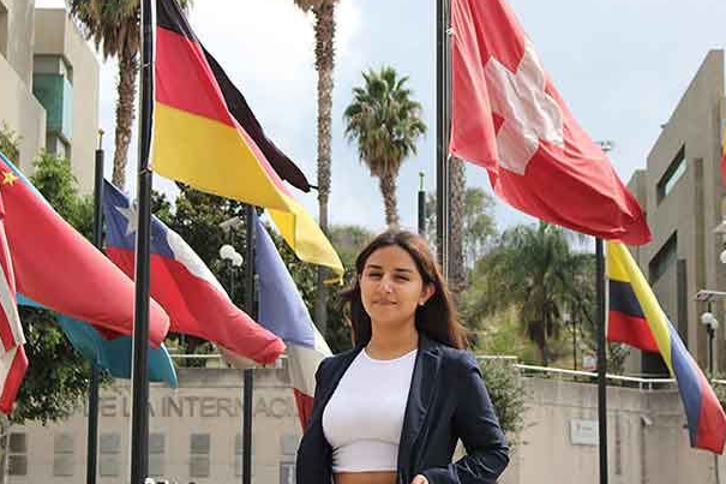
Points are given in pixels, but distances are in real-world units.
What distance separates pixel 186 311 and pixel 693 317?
4999cm

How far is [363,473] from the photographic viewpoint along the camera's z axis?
5.14m

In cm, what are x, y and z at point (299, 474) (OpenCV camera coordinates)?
(-20, 73, 520)

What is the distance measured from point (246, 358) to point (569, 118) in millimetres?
3867

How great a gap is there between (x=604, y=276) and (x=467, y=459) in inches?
577

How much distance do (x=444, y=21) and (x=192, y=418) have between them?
30.2 meters

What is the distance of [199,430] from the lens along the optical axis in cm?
4130

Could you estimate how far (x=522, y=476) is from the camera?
142 feet

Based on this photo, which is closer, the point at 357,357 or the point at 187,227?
the point at 357,357

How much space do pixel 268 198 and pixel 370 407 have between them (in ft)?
20.5

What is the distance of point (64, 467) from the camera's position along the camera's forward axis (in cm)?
4121

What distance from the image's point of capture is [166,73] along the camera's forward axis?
11.7 meters

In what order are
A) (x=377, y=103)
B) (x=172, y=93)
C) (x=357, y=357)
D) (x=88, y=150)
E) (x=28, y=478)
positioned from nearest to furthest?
(x=357, y=357) < (x=172, y=93) < (x=28, y=478) < (x=377, y=103) < (x=88, y=150)

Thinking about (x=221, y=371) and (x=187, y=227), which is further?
(x=187, y=227)

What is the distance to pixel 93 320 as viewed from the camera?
41.4ft

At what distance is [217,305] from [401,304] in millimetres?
9330

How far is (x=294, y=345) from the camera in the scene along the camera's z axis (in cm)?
1729

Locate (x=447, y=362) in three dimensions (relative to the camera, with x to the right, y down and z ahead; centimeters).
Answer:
(27, 38, 527)

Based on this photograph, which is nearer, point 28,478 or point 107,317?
point 107,317

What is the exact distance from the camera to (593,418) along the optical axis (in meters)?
45.5

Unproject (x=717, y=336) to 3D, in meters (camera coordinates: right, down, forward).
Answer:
(12.65, 3.39, 58.91)

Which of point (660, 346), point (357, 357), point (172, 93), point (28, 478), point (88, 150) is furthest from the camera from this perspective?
point (88, 150)

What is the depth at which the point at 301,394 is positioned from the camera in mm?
16957
